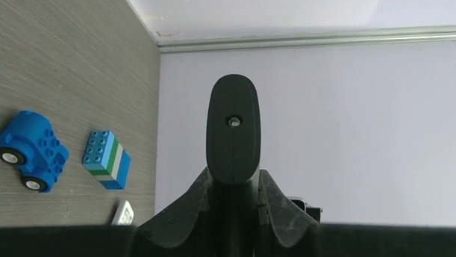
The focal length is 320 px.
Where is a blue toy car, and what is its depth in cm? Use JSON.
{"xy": [31, 149], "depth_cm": 35.3}
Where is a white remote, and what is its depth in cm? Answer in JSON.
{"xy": [124, 216], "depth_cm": 60.2}
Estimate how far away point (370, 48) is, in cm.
91.5
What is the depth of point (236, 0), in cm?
77.2
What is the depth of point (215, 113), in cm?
9.0
